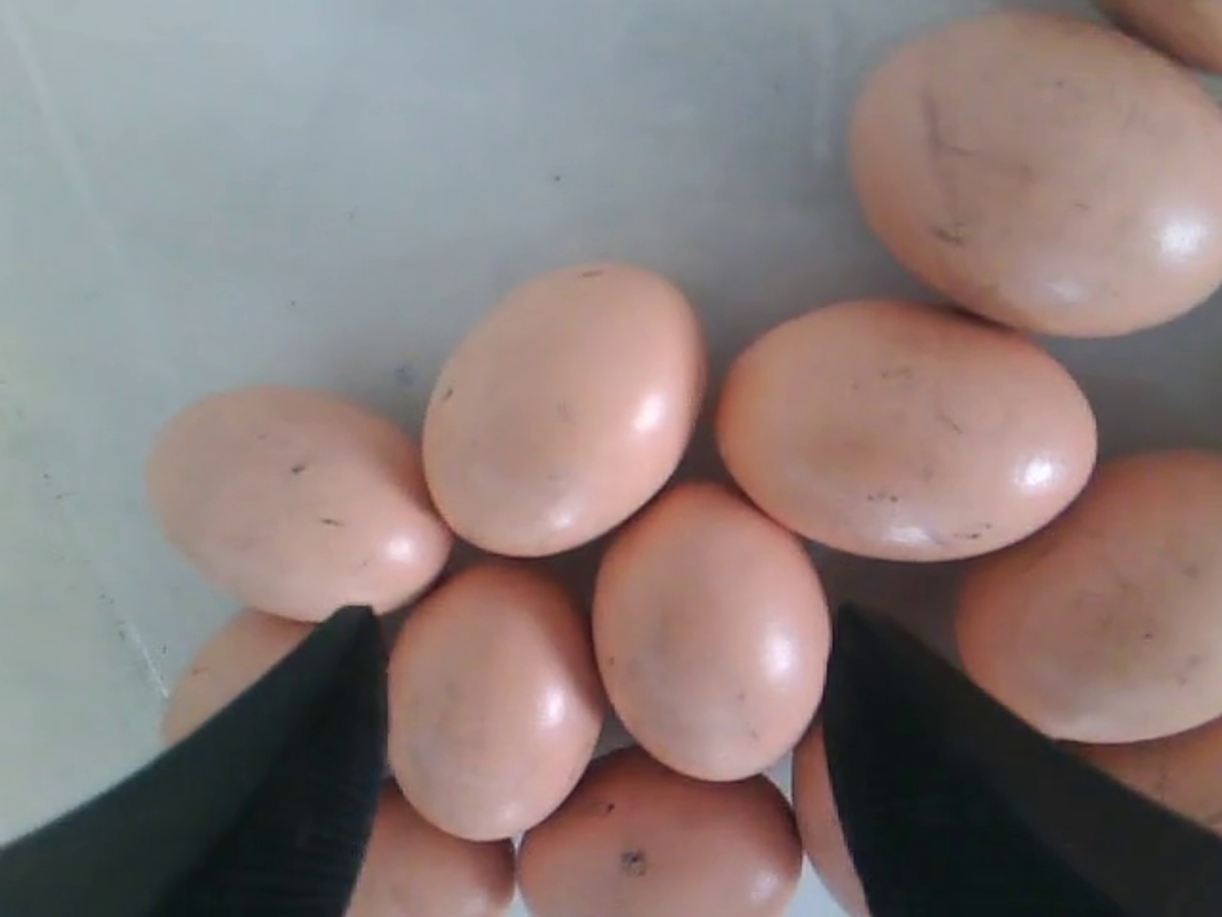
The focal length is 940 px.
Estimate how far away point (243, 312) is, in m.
0.198
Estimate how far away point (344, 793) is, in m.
0.104
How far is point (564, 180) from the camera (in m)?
0.179
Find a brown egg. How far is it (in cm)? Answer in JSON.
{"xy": [902, 430], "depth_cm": 13.7}
